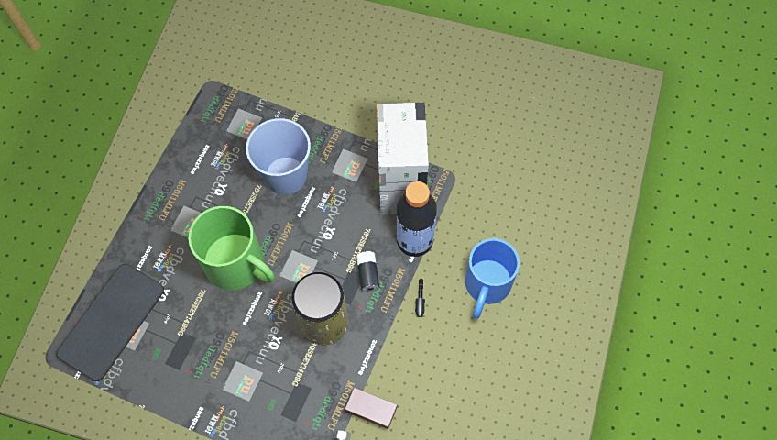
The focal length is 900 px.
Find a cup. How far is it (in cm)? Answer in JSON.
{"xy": [279, 154], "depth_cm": 133.6}
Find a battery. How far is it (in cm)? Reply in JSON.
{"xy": [367, 271], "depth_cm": 125.2}
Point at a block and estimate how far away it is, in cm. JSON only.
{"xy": [371, 408], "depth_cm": 118.6}
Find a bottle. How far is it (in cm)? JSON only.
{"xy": [416, 220], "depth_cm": 117.3}
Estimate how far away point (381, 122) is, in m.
1.189
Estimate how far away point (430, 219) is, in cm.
118.1
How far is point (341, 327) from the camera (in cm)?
120.3
